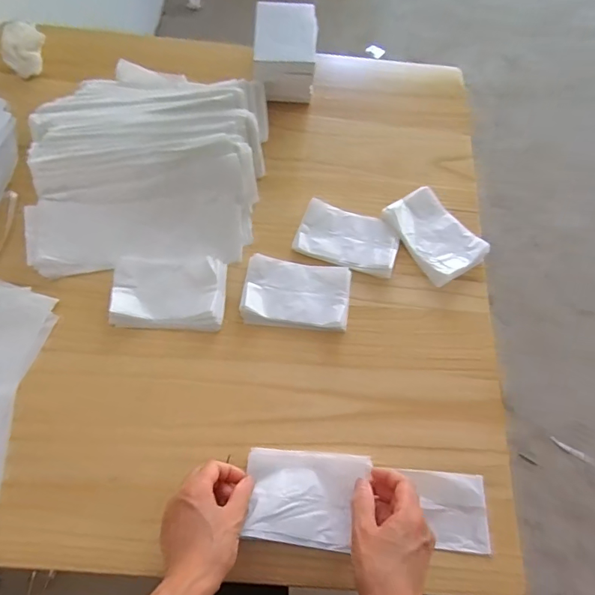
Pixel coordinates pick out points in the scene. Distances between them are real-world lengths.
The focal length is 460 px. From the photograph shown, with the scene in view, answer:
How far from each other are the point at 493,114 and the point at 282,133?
1025mm

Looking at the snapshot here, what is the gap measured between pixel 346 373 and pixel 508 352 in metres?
0.905

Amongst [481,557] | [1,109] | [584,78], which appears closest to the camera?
[481,557]

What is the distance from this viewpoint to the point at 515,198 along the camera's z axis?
4.468 feet

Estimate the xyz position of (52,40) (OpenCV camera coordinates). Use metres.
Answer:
(-0.356, -0.374, 0.664)

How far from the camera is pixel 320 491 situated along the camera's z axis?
46.3 cm

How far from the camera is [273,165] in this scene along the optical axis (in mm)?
645

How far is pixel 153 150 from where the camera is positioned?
580 millimetres

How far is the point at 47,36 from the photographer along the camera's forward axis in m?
0.664

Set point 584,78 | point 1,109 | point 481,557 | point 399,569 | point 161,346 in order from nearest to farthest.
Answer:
point 399,569 → point 481,557 → point 161,346 → point 1,109 → point 584,78

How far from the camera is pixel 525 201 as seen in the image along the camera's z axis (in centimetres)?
135.2

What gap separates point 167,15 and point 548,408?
1562 mm

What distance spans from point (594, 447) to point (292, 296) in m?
0.931

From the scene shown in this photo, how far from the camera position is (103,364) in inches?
20.58

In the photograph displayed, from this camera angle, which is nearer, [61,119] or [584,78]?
[61,119]

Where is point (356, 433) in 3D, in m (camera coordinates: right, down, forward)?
(0.066, 0.152, 0.510)

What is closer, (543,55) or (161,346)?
(161,346)

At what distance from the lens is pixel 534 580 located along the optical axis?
90.9cm

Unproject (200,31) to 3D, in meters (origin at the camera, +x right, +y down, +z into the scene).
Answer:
(-0.299, -0.822, 1.408)

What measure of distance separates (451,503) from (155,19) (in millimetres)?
1496

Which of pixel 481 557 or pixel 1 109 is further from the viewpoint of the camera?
pixel 1 109

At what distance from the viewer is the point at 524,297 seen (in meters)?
1.260

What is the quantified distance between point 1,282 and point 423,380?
512 mm
